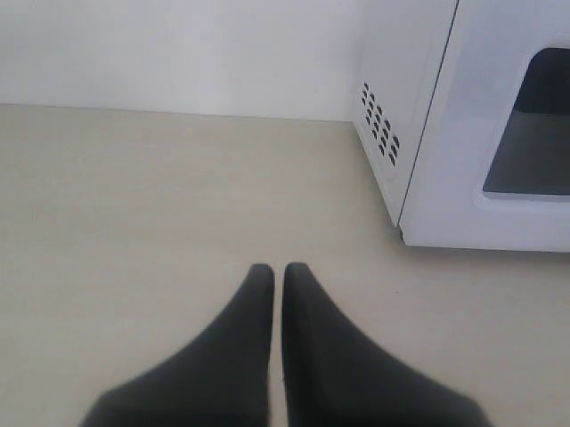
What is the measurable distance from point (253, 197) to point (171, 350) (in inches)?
8.06

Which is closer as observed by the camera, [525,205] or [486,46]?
[486,46]

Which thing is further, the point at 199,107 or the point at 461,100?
the point at 199,107

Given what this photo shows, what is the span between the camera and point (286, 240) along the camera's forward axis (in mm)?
423

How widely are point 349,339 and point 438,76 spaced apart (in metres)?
0.316

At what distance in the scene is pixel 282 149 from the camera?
57.9 centimetres

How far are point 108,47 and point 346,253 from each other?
1.393 ft

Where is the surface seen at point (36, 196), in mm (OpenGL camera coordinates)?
(-254, -2, -457)

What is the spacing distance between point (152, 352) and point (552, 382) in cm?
28.2

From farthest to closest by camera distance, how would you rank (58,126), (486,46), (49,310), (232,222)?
(58,126), (232,222), (49,310), (486,46)

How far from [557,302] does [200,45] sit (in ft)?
1.637

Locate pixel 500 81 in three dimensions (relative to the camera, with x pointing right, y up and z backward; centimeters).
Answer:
(15.1, 7.8, -30.8)

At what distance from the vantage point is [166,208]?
0.454m

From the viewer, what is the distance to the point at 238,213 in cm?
45.3

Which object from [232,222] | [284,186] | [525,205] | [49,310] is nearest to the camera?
[49,310]

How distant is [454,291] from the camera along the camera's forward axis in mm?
381

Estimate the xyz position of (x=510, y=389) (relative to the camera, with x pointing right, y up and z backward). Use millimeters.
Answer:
(156, -134, -304)

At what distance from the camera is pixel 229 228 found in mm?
433

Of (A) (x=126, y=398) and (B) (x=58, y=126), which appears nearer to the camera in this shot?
(A) (x=126, y=398)

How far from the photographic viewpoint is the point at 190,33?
1.907 ft

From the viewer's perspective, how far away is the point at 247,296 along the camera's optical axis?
0.094 metres

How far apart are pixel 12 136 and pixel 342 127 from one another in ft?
1.446

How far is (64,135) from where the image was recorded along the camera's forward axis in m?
0.574
